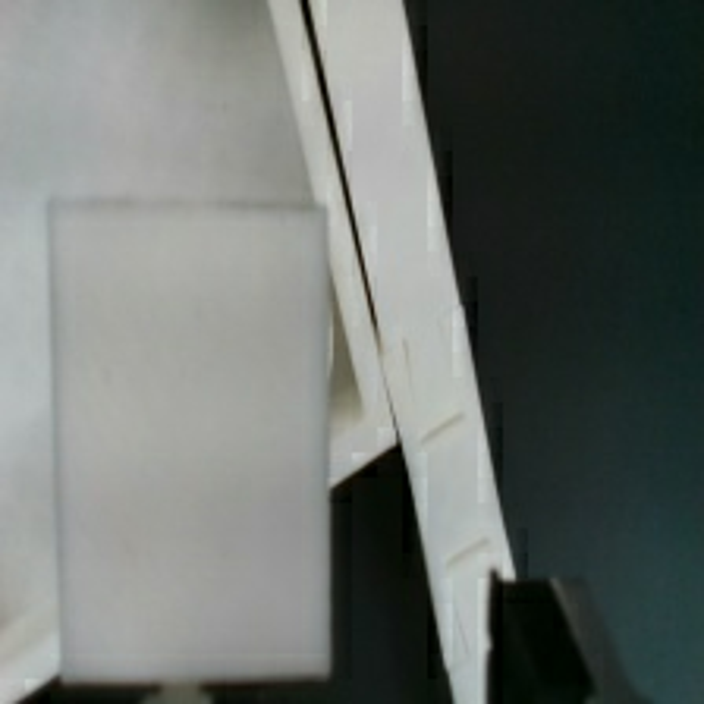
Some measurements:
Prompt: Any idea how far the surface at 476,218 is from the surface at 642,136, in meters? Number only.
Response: 0.051

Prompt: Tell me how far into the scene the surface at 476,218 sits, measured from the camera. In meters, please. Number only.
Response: 0.149

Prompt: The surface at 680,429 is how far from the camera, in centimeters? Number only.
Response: 16.0

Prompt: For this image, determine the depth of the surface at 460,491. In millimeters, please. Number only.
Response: 128

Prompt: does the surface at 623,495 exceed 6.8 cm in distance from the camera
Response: Yes.

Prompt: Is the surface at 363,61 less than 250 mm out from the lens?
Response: Yes.

